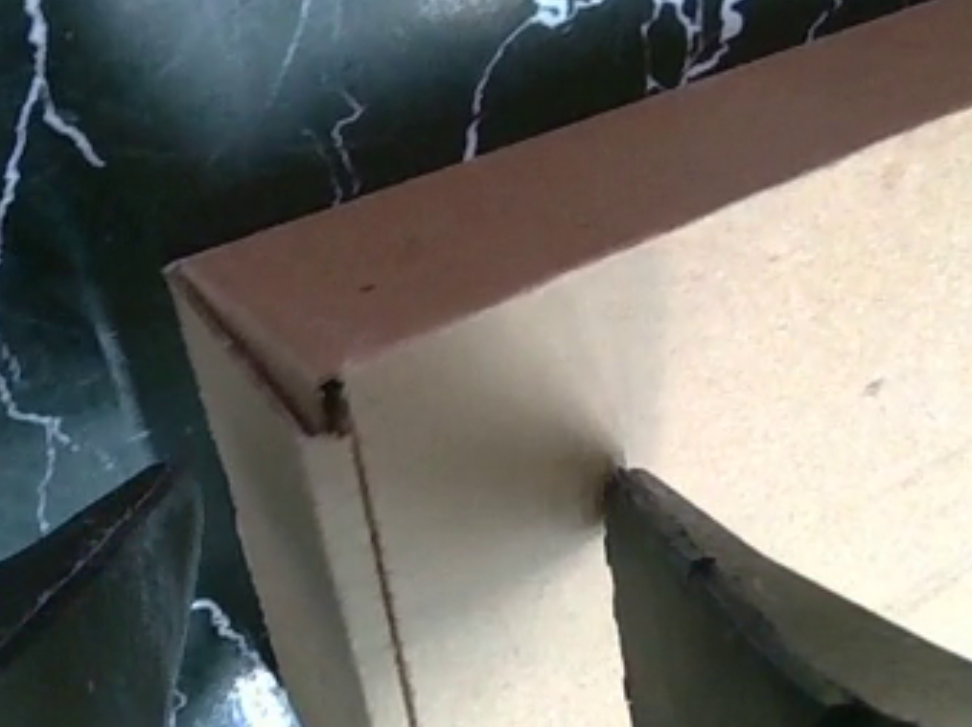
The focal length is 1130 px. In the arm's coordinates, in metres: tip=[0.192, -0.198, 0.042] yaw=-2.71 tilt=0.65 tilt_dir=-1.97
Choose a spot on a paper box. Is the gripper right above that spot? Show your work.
Paper box: pixel (855, 283)
Spot straight below the gripper: (395, 495)
Gap right in the picture ~ 0.063 m
Gap up in the picture ~ 0.025 m
Picture right, in the arm's axes = (cos(yaw), sin(yaw)) = (cos(-2.71), sin(-2.71)) = (-0.908, -0.418)
Picture up, in the arm's axes = (-sin(yaw), cos(yaw)) = (0.418, -0.908)
Move = gap right * picture right + gap up * picture up = 0.063 * (-0.908, -0.418) + 0.025 * (0.418, -0.908) = (-0.047, -0.049) m
Target = tip + move = (0.192, -0.198) + (-0.047, -0.049) = (0.145, -0.247) m
Distance to move = sqrt((-0.047)**2 + (-0.049)**2) = 0.068 m
Lined up (within 0.02 m)? 0.068 >= 0.02, so no
